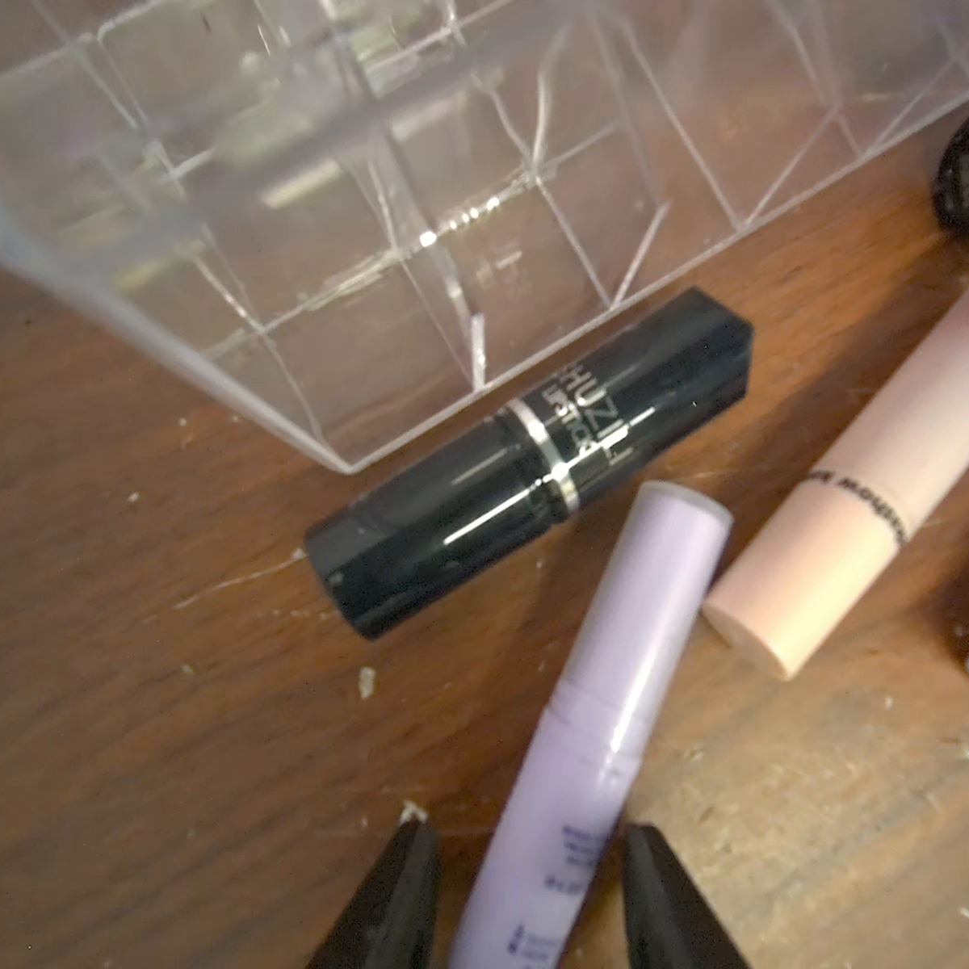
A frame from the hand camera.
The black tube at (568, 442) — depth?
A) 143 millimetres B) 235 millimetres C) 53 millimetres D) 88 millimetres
D) 88 millimetres
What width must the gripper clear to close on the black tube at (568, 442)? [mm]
20 millimetres
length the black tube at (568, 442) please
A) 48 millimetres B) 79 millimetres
B) 79 millimetres
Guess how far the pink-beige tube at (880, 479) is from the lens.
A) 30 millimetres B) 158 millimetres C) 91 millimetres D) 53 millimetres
C) 91 millimetres
